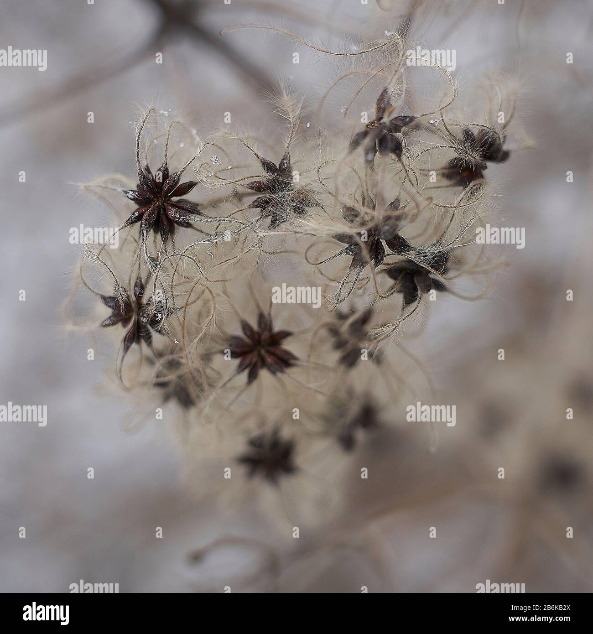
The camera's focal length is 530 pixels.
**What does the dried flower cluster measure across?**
Probably around 5.7 cm.

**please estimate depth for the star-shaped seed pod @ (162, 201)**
Looks like 6.4 cm.

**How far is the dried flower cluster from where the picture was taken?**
I'd say 7.2 cm.

